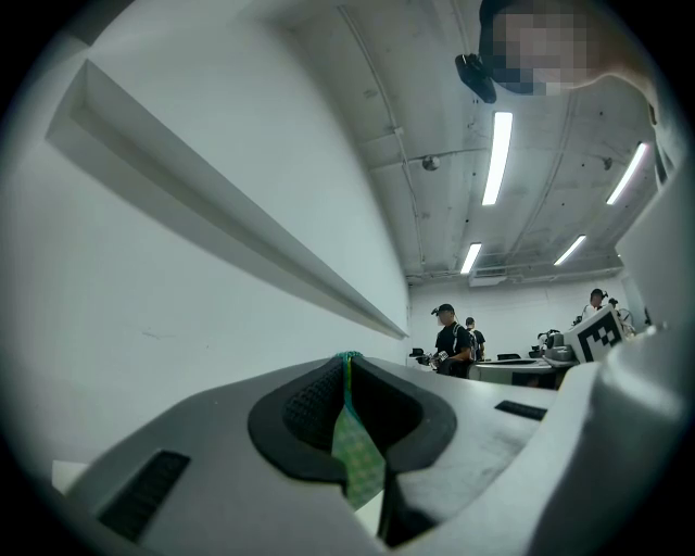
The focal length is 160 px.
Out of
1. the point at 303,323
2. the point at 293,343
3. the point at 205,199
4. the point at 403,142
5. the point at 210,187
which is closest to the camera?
the point at 210,187

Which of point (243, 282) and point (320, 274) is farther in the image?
point (320, 274)

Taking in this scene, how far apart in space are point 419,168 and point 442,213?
1.010 meters

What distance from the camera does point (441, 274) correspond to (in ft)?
13.639

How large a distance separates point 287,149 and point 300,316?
2.560 feet

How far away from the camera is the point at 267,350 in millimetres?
606

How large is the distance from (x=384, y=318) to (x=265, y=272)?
1650 millimetres

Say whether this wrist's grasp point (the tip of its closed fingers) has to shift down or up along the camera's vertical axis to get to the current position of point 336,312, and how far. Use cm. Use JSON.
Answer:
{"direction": "down", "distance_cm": 18.8}

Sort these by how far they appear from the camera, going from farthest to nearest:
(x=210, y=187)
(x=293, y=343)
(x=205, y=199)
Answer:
(x=293, y=343)
(x=205, y=199)
(x=210, y=187)

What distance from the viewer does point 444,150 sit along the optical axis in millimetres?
1567

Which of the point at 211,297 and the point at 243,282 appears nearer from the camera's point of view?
the point at 211,297

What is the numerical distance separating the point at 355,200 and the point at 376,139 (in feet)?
2.946

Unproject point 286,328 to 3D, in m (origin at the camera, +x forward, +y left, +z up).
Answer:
(0.716, 0.279, -0.233)

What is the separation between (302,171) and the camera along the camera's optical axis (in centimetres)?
65.4

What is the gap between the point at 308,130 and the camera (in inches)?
27.85

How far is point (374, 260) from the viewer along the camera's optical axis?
1558mm

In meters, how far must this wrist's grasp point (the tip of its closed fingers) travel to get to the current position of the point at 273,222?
0.537

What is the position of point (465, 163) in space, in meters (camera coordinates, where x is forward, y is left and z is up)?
(1.694, -1.635, 1.586)

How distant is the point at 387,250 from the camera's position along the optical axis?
2245 mm

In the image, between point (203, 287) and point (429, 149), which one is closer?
point (203, 287)

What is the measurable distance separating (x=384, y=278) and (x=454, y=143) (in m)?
1.917

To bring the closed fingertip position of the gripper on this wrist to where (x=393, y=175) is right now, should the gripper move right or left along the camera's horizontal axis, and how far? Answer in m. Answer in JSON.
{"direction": "right", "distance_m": 0.591}

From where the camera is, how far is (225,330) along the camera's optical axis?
462 millimetres

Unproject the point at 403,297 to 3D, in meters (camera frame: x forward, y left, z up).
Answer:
(3.484, -1.247, -0.415)

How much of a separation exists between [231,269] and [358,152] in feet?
5.820

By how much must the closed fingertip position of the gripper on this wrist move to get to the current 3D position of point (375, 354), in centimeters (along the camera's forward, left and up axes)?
(177.8, -34.1, -88.4)

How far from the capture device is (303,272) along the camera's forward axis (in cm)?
86.7
